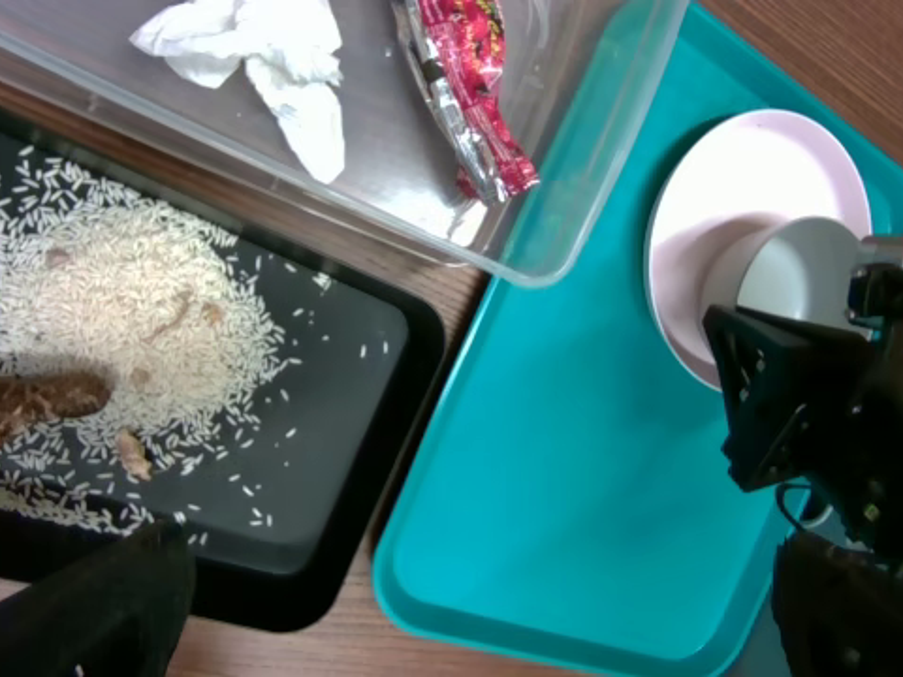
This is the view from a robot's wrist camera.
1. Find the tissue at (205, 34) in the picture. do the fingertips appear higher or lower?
lower
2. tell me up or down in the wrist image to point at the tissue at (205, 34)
up
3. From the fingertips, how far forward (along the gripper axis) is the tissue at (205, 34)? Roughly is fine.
212 mm
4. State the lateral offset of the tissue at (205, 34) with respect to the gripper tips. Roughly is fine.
left 117 mm
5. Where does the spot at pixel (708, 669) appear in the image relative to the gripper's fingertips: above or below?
below
